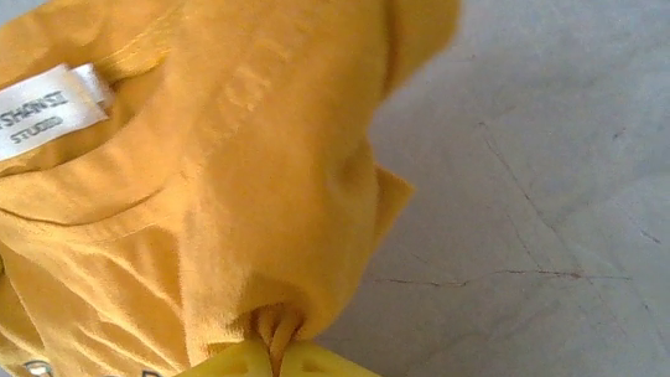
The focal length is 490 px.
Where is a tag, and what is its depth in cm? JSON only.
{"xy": [32, 112], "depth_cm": 12.0}
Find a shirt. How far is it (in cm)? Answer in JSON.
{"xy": [187, 134], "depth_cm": 9.9}
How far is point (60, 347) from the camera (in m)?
0.19
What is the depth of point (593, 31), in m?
0.15
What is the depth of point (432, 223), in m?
0.18
